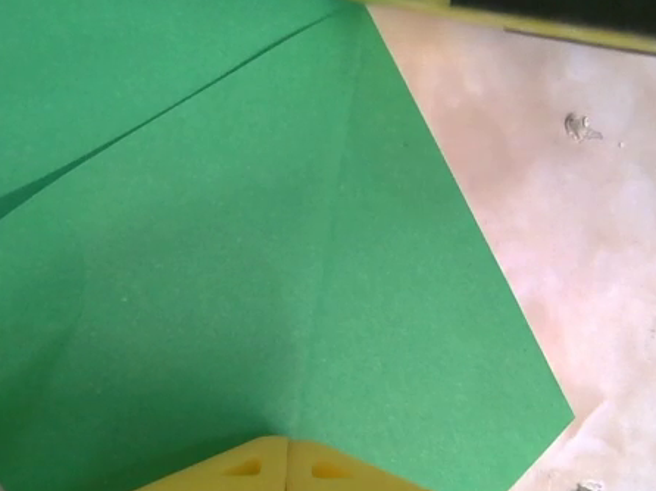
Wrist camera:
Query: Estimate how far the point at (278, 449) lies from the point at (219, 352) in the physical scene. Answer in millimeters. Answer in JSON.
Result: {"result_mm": 17}
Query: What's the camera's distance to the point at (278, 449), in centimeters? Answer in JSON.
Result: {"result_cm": 8.6}
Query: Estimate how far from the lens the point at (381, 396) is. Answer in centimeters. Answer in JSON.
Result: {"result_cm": 10.4}
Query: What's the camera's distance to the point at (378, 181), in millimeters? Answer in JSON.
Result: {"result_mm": 109}
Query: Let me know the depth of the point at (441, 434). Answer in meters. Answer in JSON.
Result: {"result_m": 0.109}
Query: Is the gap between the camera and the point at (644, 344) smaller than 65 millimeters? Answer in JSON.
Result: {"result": false}
